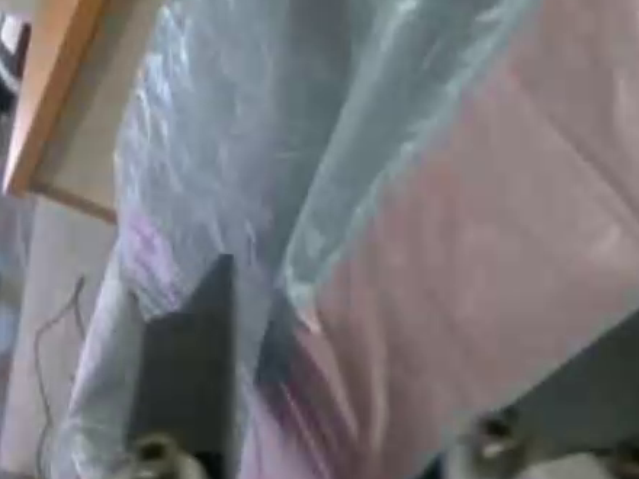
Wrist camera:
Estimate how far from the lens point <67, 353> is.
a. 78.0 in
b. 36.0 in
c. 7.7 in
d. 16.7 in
a. 78.0 in
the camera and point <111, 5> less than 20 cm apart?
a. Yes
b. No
b. No
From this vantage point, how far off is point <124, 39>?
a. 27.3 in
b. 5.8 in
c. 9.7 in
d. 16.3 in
d. 16.3 in
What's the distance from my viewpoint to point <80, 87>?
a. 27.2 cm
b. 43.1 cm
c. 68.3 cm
b. 43.1 cm
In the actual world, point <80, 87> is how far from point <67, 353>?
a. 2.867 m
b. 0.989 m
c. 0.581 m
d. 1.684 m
d. 1.684 m
